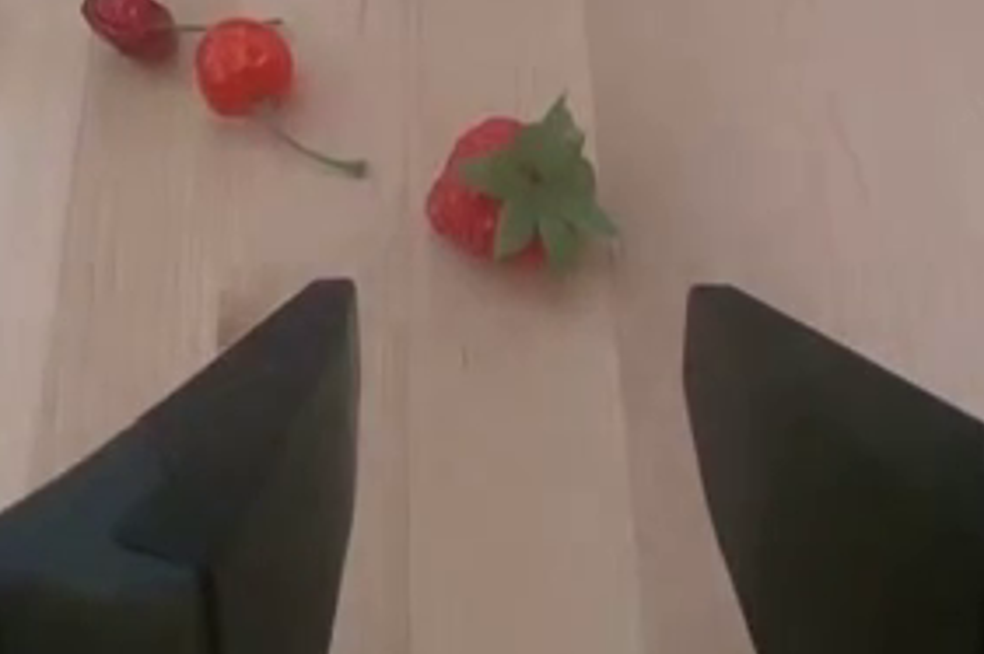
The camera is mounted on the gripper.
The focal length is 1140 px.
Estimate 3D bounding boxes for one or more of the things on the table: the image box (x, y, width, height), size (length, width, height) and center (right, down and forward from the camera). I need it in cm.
- red strawberry: [424, 98, 192, 171]; [3.6, 3.3, 2.9]; [0.8, -2.7, 24.8] cm

